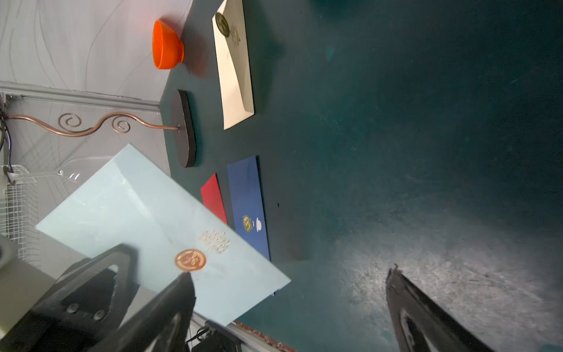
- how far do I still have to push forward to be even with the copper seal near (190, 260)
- About 0.080 meters, forward only.
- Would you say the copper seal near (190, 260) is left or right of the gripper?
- Left!
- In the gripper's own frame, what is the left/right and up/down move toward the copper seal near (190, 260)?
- You'd move 0.100 meters to the left and 0.077 meters down.
